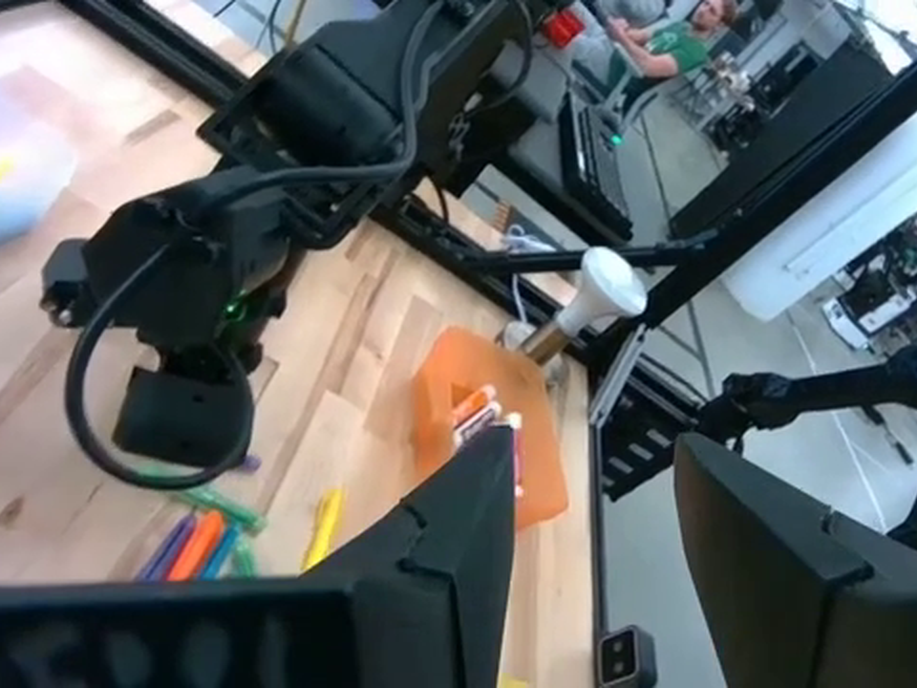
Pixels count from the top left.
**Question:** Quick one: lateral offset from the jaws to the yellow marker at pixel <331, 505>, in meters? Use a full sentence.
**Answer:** The left-right offset of the yellow marker at pixel <331, 505> with respect to the end effector is 0.177 m to the left.

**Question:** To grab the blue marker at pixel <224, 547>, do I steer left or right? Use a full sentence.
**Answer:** To line up with the blue marker at pixel <224, 547>, the gripper must shift left.

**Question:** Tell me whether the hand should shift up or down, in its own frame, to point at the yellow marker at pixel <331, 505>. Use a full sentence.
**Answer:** In the gripper's own frame, the vertical direction toward the yellow marker at pixel <331, 505> is down.

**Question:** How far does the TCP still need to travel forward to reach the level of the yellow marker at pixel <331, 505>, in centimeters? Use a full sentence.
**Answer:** The gripper's remaining advance to be level with the yellow marker at pixel <331, 505> is 31.1 cm.

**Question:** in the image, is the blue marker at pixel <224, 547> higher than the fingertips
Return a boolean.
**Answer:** False.

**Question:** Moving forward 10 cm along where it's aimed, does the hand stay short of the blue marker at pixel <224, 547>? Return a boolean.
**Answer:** true

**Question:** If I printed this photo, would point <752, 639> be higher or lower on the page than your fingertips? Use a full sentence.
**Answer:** Point <752, 639> is lower in the photo.

